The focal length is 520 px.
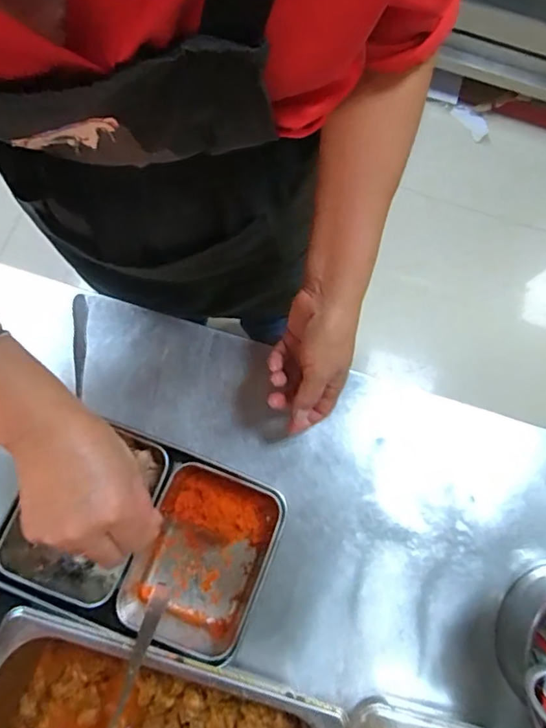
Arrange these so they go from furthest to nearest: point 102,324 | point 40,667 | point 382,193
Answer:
1. point 102,324
2. point 40,667
3. point 382,193

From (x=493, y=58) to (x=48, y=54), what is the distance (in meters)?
1.657

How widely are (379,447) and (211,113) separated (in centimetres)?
37.0

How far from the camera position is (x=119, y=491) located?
0.384m

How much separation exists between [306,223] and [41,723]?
46.9 centimetres

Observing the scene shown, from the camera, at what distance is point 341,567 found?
52.5 centimetres

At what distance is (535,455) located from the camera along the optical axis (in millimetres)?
532

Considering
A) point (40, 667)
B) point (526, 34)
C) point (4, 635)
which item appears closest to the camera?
point (4, 635)

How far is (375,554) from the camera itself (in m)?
0.524

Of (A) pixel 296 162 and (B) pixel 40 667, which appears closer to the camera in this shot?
(A) pixel 296 162

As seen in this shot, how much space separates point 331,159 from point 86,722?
48.3 cm

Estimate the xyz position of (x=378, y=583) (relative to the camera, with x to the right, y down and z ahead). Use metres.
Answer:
(0.103, 0.205, 0.520)

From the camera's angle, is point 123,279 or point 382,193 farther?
point 123,279

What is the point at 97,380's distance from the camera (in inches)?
21.75

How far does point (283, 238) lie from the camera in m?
0.528

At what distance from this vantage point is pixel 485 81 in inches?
57.56

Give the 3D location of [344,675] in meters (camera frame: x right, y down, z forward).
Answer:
(0.069, 0.279, 0.514)

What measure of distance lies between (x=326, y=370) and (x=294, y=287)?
0.262 meters

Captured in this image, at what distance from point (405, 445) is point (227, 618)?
22.7cm

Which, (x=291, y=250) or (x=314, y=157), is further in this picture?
(x=291, y=250)

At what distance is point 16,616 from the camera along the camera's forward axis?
1.449 feet

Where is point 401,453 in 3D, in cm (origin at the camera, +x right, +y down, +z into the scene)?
(13.3, 8.9, 53.5)

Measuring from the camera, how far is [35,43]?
212 millimetres
